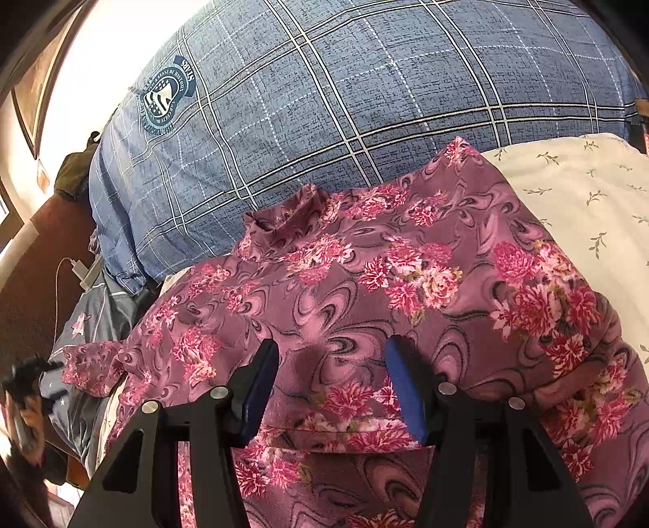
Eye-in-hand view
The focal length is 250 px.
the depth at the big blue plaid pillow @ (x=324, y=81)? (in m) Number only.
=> 0.202
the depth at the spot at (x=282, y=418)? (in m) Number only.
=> 0.111
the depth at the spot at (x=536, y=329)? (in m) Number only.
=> 0.073
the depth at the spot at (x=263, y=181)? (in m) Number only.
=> 0.280
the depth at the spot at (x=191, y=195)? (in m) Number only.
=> 0.321
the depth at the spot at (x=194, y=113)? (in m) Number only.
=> 0.256
